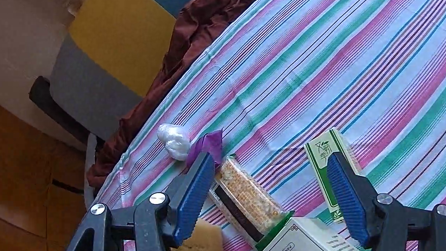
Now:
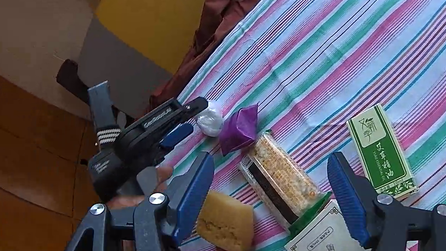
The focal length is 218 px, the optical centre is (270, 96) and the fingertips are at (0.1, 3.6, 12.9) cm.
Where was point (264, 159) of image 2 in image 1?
[229, 182]
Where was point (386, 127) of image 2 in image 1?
[341, 149]
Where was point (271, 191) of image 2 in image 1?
[236, 211]
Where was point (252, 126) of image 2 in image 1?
[217, 150]
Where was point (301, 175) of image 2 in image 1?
[264, 196]
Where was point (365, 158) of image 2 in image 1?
[322, 178]
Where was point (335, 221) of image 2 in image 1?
[296, 237]
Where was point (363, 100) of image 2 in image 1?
[321, 124]
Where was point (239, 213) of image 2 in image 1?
[209, 233]
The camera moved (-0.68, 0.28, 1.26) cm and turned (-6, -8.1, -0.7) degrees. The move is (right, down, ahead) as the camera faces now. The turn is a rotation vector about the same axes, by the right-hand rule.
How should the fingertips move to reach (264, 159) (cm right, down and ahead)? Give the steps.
Same point in image 1: (229, 182)
Lens distortion: small
With the camera's turn undone = (229, 182) rotated by (6, 8.1, 0.7) degrees = (260, 155)
Disparity in x = 260 − 264 = -4 px, too small to triangulate
Estimated depth ≈ 21.4 cm
Right of the camera ≈ -0.5 cm
Down from the camera ≈ 6.4 cm
Offset = (right, down, depth) − fingertips = (-0.5, 6.4, 21.4) − (0.1, 3.6, 12.9) = (-0.6, 2.8, 8.5) cm
Between the fingers? no
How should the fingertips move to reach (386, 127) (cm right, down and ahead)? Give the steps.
Same point in image 1: (341, 149)
Lens distortion: too large to triangulate
Estimated depth ≈ 13.8 cm
Right of the camera ≈ 8.3 cm
Down from the camera ≈ 2.2 cm
Offset = (right, down, depth) − fingertips = (8.3, 2.2, 13.8) − (0.1, 3.6, 12.9) = (8.2, -1.4, 0.9) cm
Between the fingers? no
